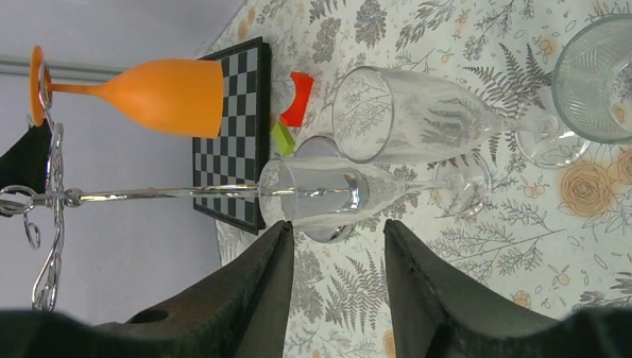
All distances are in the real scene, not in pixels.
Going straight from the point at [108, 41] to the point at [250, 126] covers 0.371 meters.
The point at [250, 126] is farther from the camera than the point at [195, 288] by 0.668 meters.
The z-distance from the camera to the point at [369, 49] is 0.552 meters.
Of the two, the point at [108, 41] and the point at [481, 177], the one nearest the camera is the point at [481, 177].
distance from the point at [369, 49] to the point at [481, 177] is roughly 0.219 meters
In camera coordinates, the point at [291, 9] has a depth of 0.694 meters.
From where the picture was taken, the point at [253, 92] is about 0.747 meters away.
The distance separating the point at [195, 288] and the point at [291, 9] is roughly 0.664 meters.
